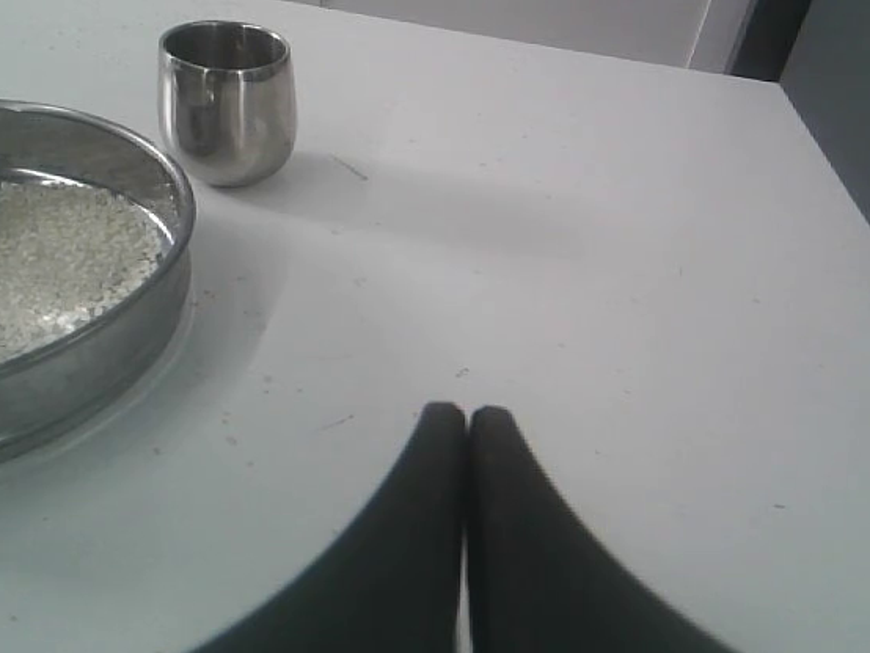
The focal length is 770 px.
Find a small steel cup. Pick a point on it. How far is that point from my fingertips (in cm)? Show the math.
Where the fingertips would meet: at (464, 465), depth: about 12.0 cm
Small steel cup: at (226, 80), depth: about 42.7 cm
Ahead = object depth - fingertip depth = 42.7 - 12.0 = 30.7 cm
Right of the fingertips: about -13.2 cm
Down from the fingertips: about -13.0 cm
Total distance = sqrt(ahead^2 + right^2 + down^2) = sqrt(30.7^2 + (-13.2)^2 + (-13.0)^2) = 35.9 cm
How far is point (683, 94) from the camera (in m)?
0.709
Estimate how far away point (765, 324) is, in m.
0.448
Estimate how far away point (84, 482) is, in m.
0.307
